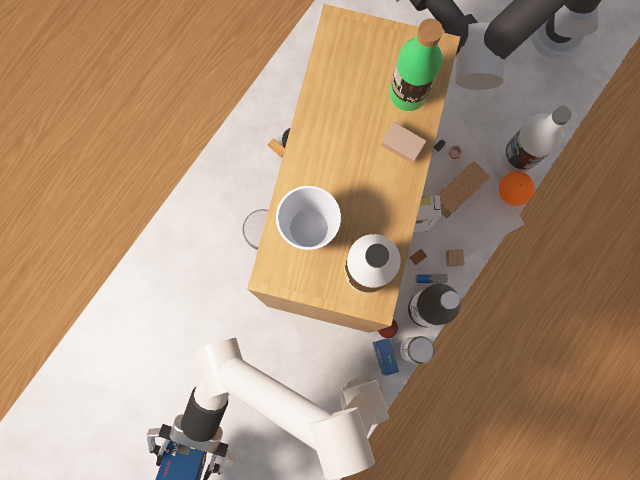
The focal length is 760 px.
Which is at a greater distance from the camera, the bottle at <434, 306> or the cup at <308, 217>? The bottle.
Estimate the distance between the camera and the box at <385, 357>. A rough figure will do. About 150 cm.
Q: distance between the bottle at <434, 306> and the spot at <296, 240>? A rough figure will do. About 36 cm.
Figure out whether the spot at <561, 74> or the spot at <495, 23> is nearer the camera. The spot at <495, 23>.
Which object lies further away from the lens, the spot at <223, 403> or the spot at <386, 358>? The spot at <386, 358>.
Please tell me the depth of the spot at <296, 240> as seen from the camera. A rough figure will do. About 113 cm.
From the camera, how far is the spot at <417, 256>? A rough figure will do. About 159 cm.
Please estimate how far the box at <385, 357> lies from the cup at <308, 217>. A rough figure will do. About 47 cm.
